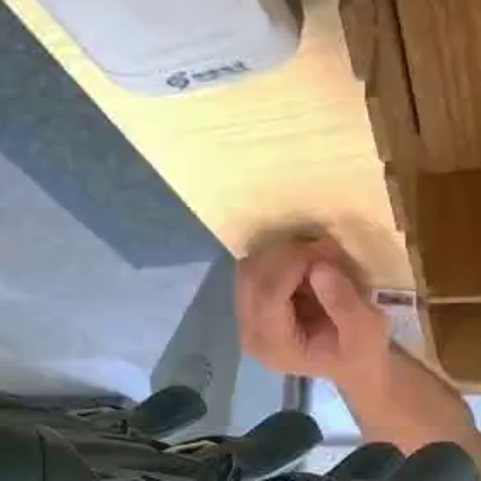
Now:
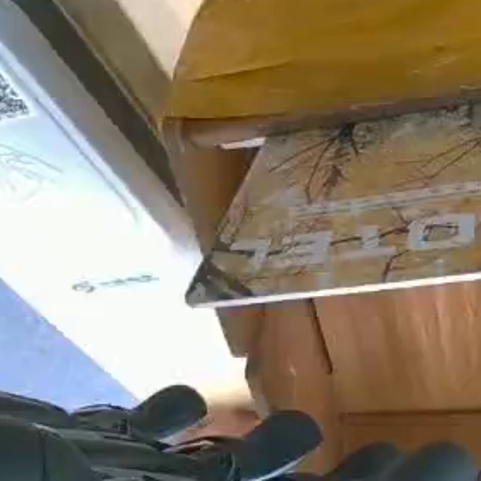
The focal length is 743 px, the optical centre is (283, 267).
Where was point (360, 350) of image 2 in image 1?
[448, 108]
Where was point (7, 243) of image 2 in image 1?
[113, 33]
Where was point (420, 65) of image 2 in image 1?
out of view
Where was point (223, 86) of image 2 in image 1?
out of view
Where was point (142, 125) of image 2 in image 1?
out of view
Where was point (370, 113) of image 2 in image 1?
out of view
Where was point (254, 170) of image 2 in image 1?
out of view
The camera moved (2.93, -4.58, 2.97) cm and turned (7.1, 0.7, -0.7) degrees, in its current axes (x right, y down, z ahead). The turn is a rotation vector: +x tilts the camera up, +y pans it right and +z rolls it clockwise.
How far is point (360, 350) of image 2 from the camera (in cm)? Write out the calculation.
Match in image 1: (448, 108)
Lens distortion: small
Without the rotation = (448, 108) rotated by (-7.1, -0.7, 0.7) degrees = (437, 204)
Shift in y = 204 - 350 = -146 px
Pixels from centre = 204 - 267 = -63 px
Depth = (focal length * move down - pixels from centre * move ahead) / shift = (743 * (-4.58) - (-63) * 2.97) / (-146) = (-3402.94 - (-187.11)) / (-146) = -3215.83 / (-146) = 22.0 cm
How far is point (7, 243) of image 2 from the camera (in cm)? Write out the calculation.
Match in image 1: (113, 33)
Lens distortion: small
Without the rotation = (113, 33) rotated by (-7.1, -0.7, 0.7) degrees = (111, 128)
Shift in y = 128 - 243 = -115 px
Pixels from centre = 128 - 267 = -139 px
Depth = (focal length * move down - pixels from centre * move ahead) / shift = (743 * (-4.58) - (-139) * 2.97) / (-115) = (-3402.94 - (-412.83)) / (-115) = -2990.11 / (-115) = 26.0 cm
